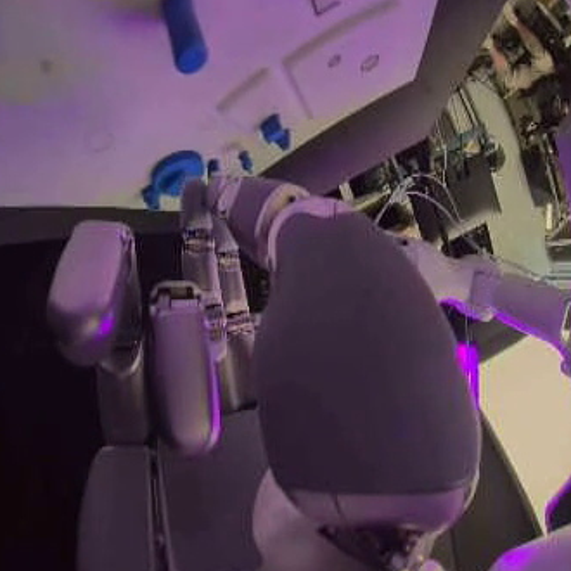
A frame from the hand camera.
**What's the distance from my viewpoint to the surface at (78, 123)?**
0.104 m.

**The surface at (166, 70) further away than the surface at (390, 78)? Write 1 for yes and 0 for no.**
0

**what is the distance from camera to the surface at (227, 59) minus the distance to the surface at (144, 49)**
Around 0.041 m deeper.

